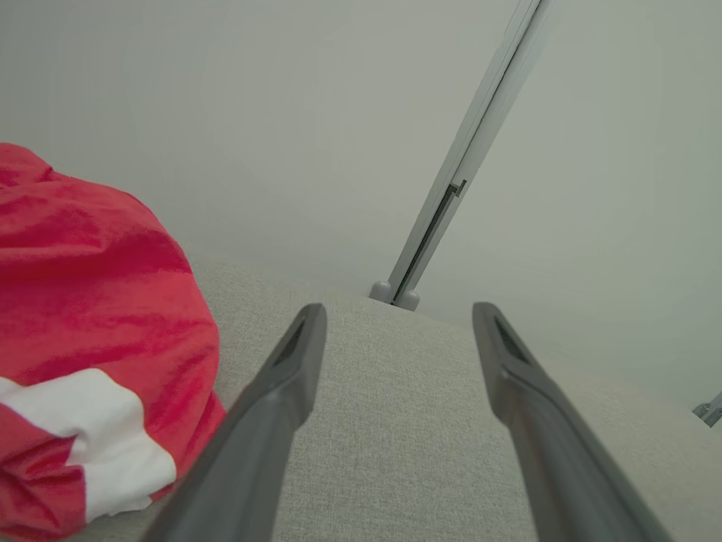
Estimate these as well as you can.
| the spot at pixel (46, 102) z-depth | 645 mm. |
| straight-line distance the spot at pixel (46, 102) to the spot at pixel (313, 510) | 769 mm. |
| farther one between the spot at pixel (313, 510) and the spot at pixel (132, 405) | The spot at pixel (313, 510). |
